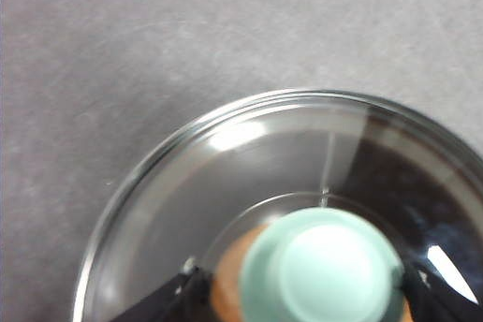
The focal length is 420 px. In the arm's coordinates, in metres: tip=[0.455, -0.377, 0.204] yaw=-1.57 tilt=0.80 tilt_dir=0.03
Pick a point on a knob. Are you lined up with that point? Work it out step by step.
Knob: at (321, 279)
Going straight down, the gripper lands at: (308, 278)
Offset right in the image ≈ 0.004 m
Offset up in the image ≈ -0.004 m
Image right, in the arm's axes = (cos(yaw), sin(yaw)) = (cos(-1.57), sin(-1.57)) = (0.001, -1.000)
Image up, in the arm's axes = (-sin(yaw), cos(yaw)) = (1.000, 0.001)
Move = offset right × image right + offset up × image up = 0.004 × (0.001, -1.000) + (-0.004) × (1.000, 0.001) = (-0.004, -0.004) m
Target = tip + move = (0.455, -0.377) + (-0.004, -0.004) = (0.451, -0.381) m
Length of the move = √((-0.004)² + (-0.004)²) = 0.006 m
Lined up (within 0.02 m)? 0.006 < 0.02, so yes
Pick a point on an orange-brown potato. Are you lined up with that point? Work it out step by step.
Orange-brown potato: at (227, 274)
Going straight down, the gripper lands at: (308, 278)
Offset right in the image ≈ -0.032 m
Offset up in the image ≈ 0.010 m
Image right, in the arm's axes = (cos(yaw), sin(yaw)) = (cos(-1.57), sin(-1.57)) = (0.001, -1.000)
Image up, in the arm's axes = (-sin(yaw), cos(yaw)) = (1.000, 0.001)
Move = offset right × image right + offset up × image up = -0.032 × (0.001, -1.000) + 0.010 × (1.000, 0.001) = (0.010, 0.032) m
Target = tip + move = (0.455, -0.377) + (0.010, 0.032) = (0.465, -0.345) m
Length of the move = √(0.010² + 0.032²) = 0.034 m
Lined up (within 0.02 m)? 0.034 ≥ 0.02, so no
